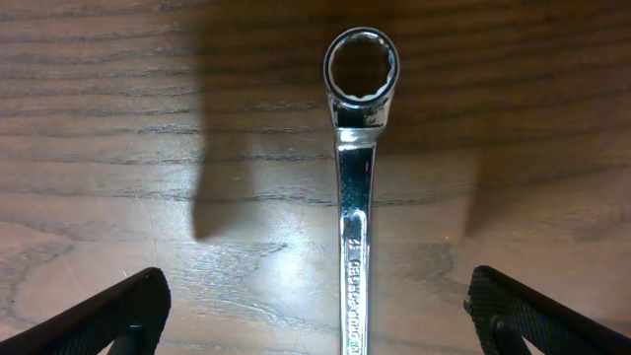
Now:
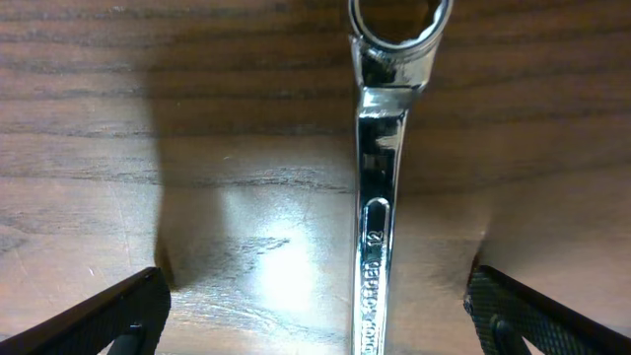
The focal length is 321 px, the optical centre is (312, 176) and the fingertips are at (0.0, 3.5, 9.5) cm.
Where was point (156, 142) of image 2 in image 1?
[179, 167]
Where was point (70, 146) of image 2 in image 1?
[112, 171]
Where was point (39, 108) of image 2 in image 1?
[90, 143]
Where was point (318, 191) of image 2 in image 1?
[310, 205]
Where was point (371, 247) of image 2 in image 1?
[352, 250]
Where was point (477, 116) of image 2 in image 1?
[433, 144]
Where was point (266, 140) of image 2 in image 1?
[267, 165]
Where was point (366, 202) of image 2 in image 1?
[346, 214]
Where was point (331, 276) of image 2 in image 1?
[323, 275]
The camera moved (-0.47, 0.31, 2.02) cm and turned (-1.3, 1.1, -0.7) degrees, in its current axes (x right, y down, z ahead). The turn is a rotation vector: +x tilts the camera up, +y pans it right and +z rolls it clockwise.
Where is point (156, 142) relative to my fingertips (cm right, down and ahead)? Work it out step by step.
In image 1: (179, 167)
Lens distortion: small
Without the rotation = (179, 167) rotated by (1.3, -1.1, 0.7) degrees = (172, 158)
Parallax in x = 172 - 156 = 16 px
Pixels from centre = 172 - 312 = -140 px
Depth = (focal length × move right - pixels from centre × move ahead) / parallax = (321 × (-0.47) - (-140) × 2.02) / 16 = (-150.87 - (-282.8)) / 16 = 131.93 / 16 = 8.2 cm
Right of the camera = (x - centre x) × depth / focal length = (156 - 312) × 8.2 / 321 = -4.0 cm
Down from the camera = (y - centre y) × depth / focal length = (142 - 176) × 8.2 / 321 = -0.9 cm
Offset = (right, down, depth) - fingertips = (-4.0, -0.9, 8.2) - (0.0, 3.5, 9.5) = (-4.0, -4.4, -1.3) cm
Is that point where the fingertips would close? no
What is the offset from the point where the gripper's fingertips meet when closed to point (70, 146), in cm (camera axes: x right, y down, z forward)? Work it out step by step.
In image 1: (112, 171)
Lens distortion: small
Without the rotation = (112, 171) rotated by (1.3, -1.1, 0.7) degrees = (103, 161)
Parallax in x = 103 - 70 = 33 px
Pixels from centre = 103 - 312 = -209 px
Depth = (focal length × move right - pixels from centre × move ahead) / parallax = (321 × (-0.47) - (-209) × 2.02) / 33 = (-150.87 - (-422.18)) / 33 = 271.31 / 33 = 8.2 cm
Right of the camera = (x - centre x) × depth / focal length = (70 - 312) × 8.2 / 321 = -6.2 cm
Down from the camera = (y - centre y) × depth / focal length = (146 - 176) × 8.2 / 321 = -0.8 cm
Offset = (right, down, depth) - fingertips = (-6.2, -0.8, 8.2) - (0.0, 3.5, 9.5) = (-6.2, -4.3, -1.3) cm
Is that point where the fingertips would close? no
